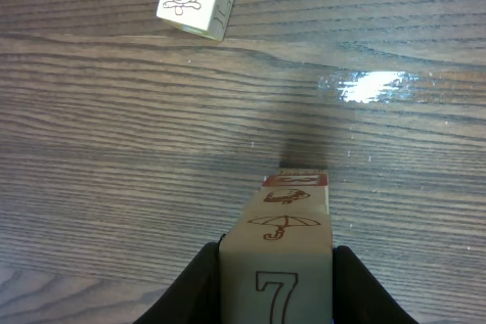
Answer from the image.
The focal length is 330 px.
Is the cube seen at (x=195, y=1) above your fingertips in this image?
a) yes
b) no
a
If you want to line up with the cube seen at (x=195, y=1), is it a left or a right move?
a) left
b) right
a
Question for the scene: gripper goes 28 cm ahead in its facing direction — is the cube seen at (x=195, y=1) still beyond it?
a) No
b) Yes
a
